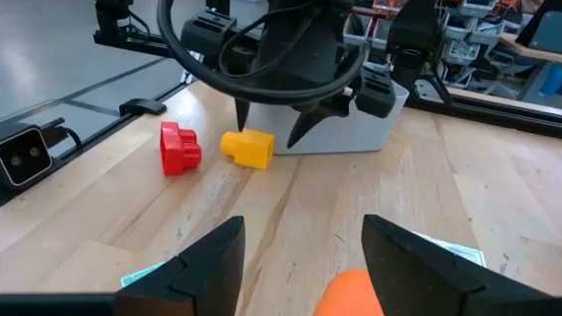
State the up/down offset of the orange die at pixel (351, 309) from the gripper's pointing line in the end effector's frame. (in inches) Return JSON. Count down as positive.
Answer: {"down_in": 2.0}
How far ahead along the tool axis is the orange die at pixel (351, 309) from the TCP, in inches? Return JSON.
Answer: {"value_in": 0.6}
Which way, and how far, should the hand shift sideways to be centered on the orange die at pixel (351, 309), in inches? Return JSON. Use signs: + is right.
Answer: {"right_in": 1.0}
